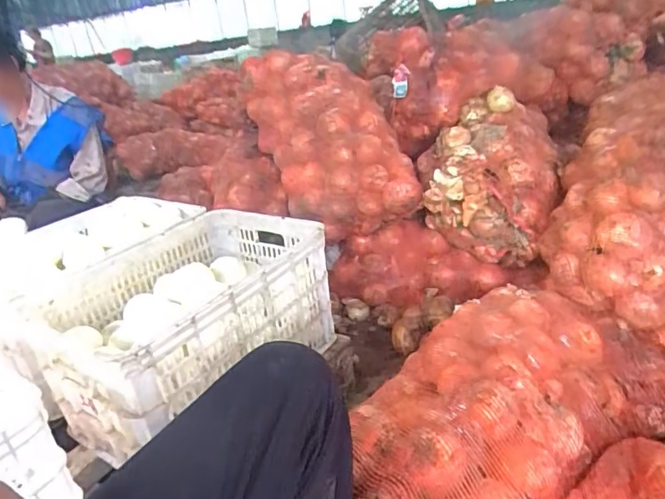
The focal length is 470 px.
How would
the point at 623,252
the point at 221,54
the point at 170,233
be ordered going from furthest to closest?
the point at 221,54, the point at 170,233, the point at 623,252

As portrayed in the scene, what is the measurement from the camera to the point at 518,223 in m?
1.113

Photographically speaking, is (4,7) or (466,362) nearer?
(466,362)

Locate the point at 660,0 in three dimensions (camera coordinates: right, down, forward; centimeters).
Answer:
(104.5, -79.3, 148.2)

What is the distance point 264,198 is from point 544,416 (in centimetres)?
90.8

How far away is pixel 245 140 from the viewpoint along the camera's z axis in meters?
1.428

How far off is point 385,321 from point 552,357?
53.5 centimetres

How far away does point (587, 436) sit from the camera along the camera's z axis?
711mm

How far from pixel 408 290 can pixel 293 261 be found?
49.2cm

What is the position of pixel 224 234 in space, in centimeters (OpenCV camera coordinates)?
(-25.5, -3.7, 110.9)

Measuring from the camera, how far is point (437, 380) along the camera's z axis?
770 mm

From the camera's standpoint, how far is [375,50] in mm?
1562

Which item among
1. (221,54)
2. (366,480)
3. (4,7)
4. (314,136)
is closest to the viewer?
(366,480)

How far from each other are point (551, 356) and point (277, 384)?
51.7 centimetres

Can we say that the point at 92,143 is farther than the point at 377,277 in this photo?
Yes

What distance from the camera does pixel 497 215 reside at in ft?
3.693

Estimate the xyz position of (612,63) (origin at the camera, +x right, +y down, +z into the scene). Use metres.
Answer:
(0.844, -0.561, 1.403)

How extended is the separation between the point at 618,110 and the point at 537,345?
659 millimetres

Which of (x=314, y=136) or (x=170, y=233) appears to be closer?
(x=170, y=233)

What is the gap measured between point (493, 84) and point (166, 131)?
1.844 meters

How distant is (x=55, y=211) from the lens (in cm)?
147.0

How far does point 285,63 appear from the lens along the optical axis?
1198 mm

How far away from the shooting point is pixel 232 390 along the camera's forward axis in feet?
1.701
